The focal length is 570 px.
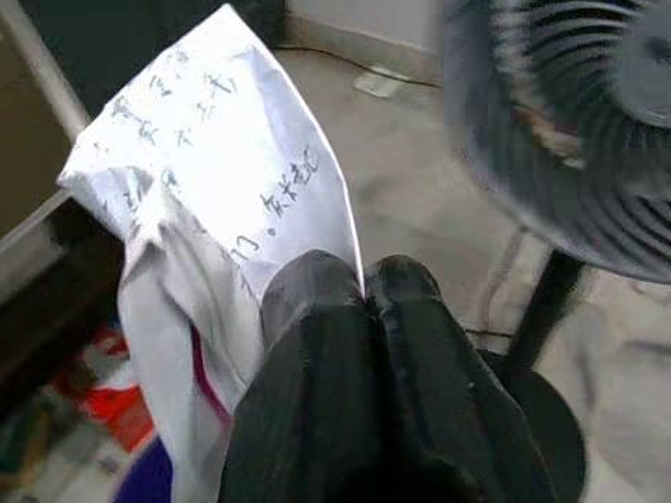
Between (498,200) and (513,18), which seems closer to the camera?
(513,18)

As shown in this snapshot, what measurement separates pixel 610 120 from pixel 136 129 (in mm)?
262

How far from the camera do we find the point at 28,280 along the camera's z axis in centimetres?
48.9

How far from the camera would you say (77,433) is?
85.5 cm

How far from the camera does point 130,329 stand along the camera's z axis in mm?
96

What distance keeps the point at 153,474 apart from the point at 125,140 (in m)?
0.500

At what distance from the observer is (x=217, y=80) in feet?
0.409

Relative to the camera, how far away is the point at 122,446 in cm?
82.2

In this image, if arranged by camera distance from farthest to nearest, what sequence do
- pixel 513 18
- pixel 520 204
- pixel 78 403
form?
1. pixel 78 403
2. pixel 520 204
3. pixel 513 18

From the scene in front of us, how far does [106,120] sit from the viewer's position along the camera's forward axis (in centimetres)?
13.1

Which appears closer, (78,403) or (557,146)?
(557,146)

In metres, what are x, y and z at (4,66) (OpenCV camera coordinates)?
(-0.223, -0.125, 0.371)

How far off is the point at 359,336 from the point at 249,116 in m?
0.071

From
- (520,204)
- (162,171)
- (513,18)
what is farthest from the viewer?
(520,204)

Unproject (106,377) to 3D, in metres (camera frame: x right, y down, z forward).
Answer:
(-0.333, 0.184, 0.804)

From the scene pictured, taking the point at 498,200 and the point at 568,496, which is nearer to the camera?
the point at 498,200

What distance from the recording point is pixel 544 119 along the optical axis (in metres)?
0.324

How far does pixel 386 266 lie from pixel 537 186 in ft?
0.883

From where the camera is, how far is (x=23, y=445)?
2.652 feet

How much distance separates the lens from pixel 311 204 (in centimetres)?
12.3

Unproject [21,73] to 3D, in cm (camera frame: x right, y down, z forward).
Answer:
(-21.8, -12.4, 38.3)

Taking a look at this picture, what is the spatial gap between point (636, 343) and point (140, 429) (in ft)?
2.653

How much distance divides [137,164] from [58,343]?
0.434 m
